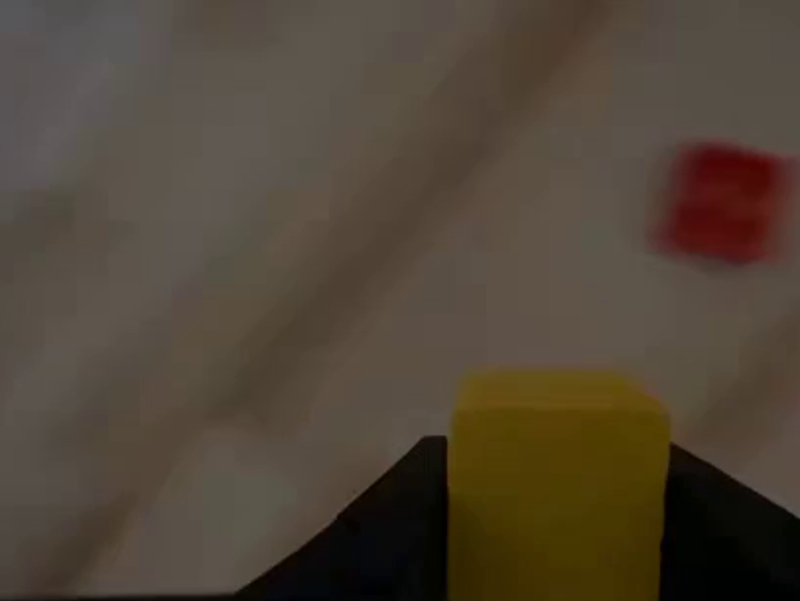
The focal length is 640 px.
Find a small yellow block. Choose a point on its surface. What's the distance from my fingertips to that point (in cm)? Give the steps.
Where the fingertips would meet: at (549, 471), depth ≈ 11.0 cm
Small yellow block: at (558, 493), depth ≈ 8.5 cm
Forward = object depth − fingertip depth = 8.5 − 11.0 = -2.5 cm
Right of the fingertips ≈ -0.1 cm
Down from the fingertips ≈ -0.1 cm
Straight-line distance = √(forward² + right² + down²) = √((-2.5)² + (-0.1)² + (-0.1)²) = 2.5 cm
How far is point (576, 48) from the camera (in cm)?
21.4
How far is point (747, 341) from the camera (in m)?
0.215
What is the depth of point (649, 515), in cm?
8.7
